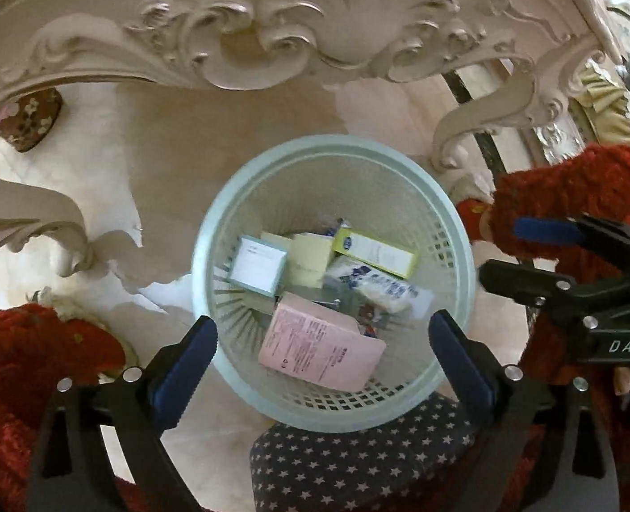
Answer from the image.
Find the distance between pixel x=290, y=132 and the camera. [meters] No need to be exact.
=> about 0.45 m
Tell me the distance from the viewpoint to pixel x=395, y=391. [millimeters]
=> about 219 mm
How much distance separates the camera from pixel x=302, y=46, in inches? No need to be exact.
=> about 5 in
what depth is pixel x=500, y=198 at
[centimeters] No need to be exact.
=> about 32 cm
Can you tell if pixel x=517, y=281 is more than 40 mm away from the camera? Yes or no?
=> yes
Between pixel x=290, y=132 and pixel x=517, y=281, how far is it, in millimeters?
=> about 445 mm
